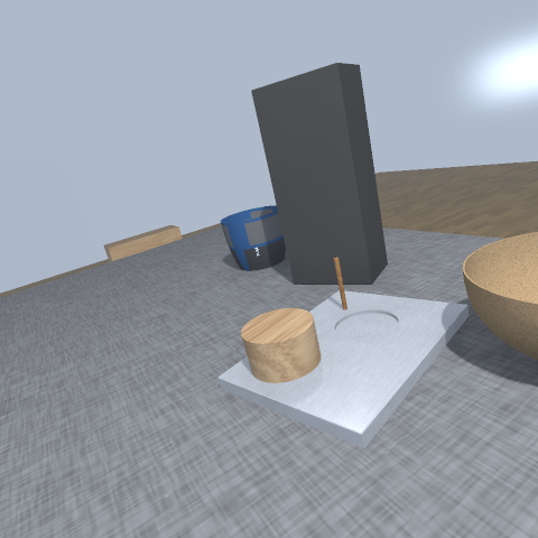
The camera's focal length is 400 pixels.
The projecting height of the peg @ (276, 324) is 3 cm.
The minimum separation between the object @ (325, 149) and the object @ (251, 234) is 6 cm.
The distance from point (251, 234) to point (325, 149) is 18 cm.
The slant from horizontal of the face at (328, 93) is 90 deg.
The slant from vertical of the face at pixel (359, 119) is 0 deg.
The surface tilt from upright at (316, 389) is 90 deg.
